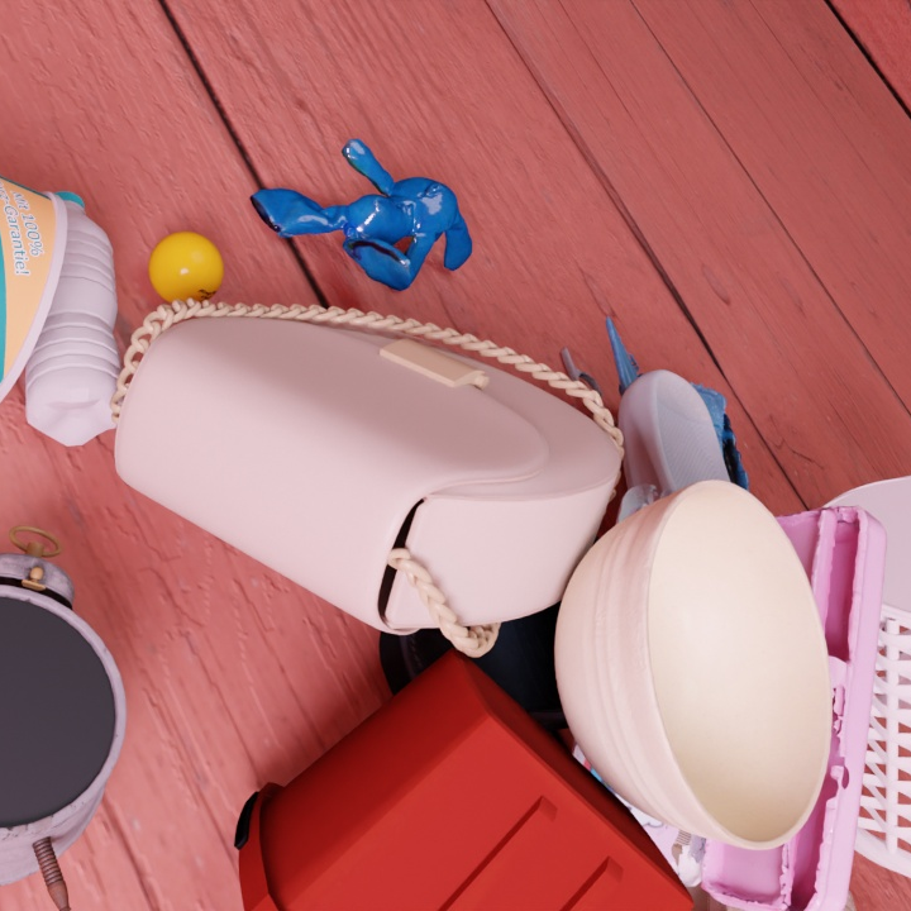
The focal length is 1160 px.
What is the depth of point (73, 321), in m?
0.532
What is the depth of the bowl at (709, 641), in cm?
50.3
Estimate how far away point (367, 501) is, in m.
0.497
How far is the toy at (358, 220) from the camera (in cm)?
76.5
